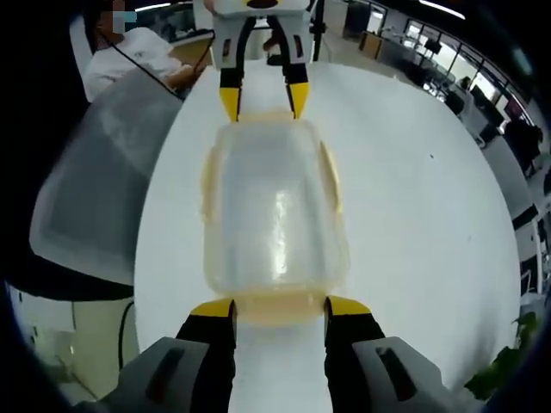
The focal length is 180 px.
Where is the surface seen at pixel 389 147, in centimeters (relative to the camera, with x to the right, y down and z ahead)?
(22.4, -13.2, 30.2)

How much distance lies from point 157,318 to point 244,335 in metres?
0.120

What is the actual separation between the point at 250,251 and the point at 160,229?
150mm

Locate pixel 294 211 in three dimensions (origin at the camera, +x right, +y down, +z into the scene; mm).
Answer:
(16, -2, 192)

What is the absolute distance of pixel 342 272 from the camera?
0.653 feet

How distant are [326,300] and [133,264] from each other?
10.49 inches

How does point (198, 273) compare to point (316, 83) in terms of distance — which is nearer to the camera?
point (198, 273)

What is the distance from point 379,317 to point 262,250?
0.568ft

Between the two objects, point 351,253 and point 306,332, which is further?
point 351,253

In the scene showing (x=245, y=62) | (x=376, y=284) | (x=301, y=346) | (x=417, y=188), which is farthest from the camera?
(x=245, y=62)

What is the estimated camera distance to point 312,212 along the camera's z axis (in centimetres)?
19.3

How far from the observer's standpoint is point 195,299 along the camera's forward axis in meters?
0.187

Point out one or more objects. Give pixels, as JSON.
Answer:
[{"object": "side latches", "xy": [331, 177]}, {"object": "chair", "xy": [103, 172]}]

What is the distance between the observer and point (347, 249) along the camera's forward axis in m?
0.216

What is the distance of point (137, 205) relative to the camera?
0.805 ft

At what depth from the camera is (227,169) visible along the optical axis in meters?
0.213

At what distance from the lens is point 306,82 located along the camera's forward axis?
15.8 centimetres

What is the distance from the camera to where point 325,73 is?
44.4 cm
